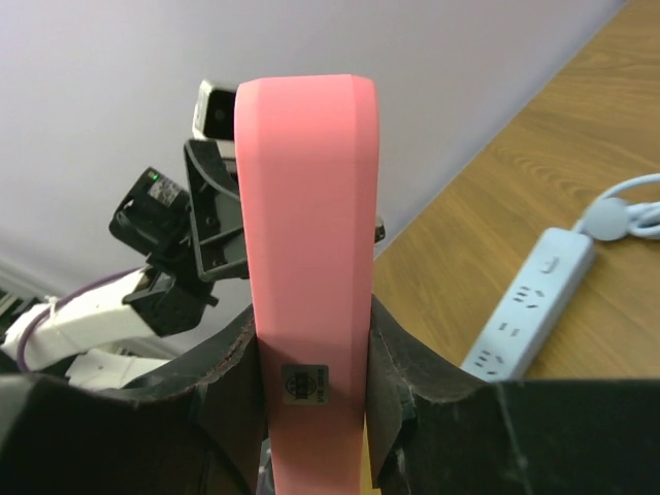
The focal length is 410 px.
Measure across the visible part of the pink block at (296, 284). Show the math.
Physical size ≈ 3.0 cm
Edge pixels: (251, 284), (371, 284)
Size in pixels = 371 − 251 = 120 px
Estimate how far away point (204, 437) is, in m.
0.067
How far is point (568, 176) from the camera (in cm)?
45.4
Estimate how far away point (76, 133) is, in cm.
61.9
